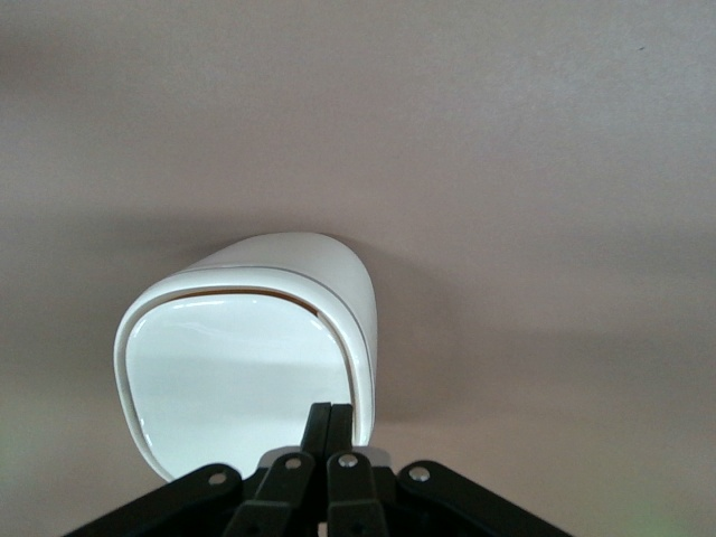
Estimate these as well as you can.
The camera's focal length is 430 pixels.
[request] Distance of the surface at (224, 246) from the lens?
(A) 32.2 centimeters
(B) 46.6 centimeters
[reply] A
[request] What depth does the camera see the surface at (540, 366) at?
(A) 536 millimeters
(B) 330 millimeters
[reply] B
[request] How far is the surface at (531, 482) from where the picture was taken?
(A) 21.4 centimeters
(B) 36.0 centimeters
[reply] B
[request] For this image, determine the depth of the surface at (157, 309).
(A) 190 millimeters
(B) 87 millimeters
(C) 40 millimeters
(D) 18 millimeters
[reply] A
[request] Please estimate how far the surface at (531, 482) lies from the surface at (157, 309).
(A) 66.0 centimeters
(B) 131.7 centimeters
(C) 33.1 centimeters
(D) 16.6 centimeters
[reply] C
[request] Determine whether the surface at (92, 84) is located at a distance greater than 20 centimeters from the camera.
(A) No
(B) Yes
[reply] B
